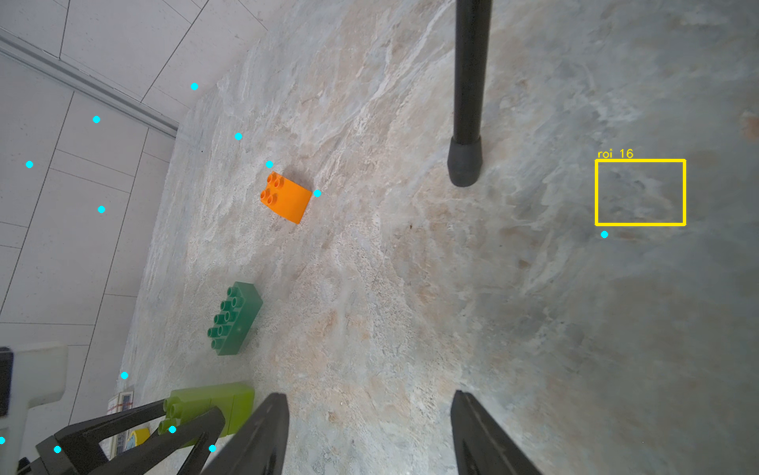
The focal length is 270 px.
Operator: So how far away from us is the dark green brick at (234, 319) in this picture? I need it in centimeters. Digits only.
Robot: 26.1
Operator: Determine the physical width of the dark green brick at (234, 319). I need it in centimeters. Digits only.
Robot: 3.5
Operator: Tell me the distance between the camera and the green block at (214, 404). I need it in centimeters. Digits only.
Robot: 22.4
